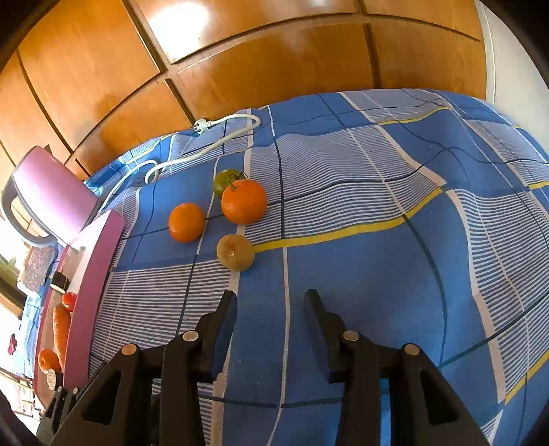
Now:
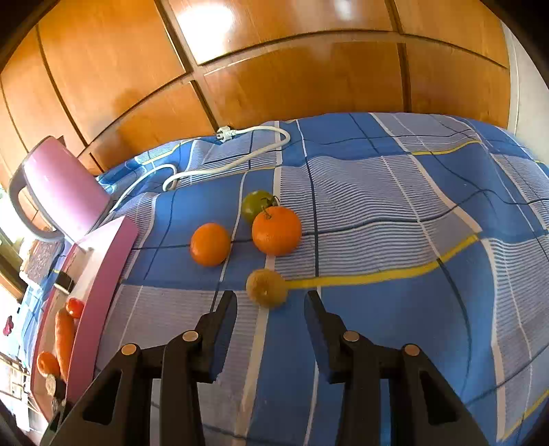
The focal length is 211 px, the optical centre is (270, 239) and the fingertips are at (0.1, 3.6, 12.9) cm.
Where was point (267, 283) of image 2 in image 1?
[233, 245]
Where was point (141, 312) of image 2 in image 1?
[129, 294]
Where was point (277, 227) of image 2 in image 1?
[243, 197]
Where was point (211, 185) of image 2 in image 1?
[189, 172]
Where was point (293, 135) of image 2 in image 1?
[264, 119]
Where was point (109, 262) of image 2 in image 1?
[98, 254]
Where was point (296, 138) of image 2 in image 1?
[266, 121]
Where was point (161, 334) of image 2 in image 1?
[147, 310]
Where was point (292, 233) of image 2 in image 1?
[258, 202]
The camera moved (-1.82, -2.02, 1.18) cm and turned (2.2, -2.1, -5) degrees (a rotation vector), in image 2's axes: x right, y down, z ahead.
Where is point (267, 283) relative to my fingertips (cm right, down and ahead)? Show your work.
Same point in image 1: (233, 245)
Lens distortion: small
Corrected for the turn = (233, 245) rotated by (-2.2, 2.1, 5) degrees = (240, 250)
Shift in y = 250 − 283 = -33 px
Pixels from centre = 250 − 239 = 11 px
Depth = (focal length × move down − pixels from centre × move ahead) / shift = (211 × (-2.02) − 11 × 1.18) / (-33) = (-426.22 − 12.98) / (-33) = -439.2 / (-33) = 13.3 cm
Right of the camera = (x − centre x) × depth / focal length = (267 − 270) × 13.3 / 211 = -0.2 cm
Down from the camera = (y − centre y) × depth / focal length = (283 − 239) × 13.3 / 211 = 2.8 cm
From the fingertips = (right, down, depth) − fingertips = (-0.2, 2.8, 13.3) − (0.1, 3.6, 12.9) = (-0.3, -0.8, 0.4) cm
Between the fingers? maybe
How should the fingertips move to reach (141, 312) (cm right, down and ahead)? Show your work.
Same point in image 1: (129, 294)
Lens distortion: too large to triangulate
Depth ≈ 16.5 cm
Right of the camera ≈ -12.3 cm
Down from the camera ≈ 7.0 cm
From the fingertips = (right, down, depth) − fingertips = (-12.3, 7.0, 16.5) − (0.1, 3.6, 12.9) = (-12.4, 3.4, 3.6) cm
Between the fingers? no
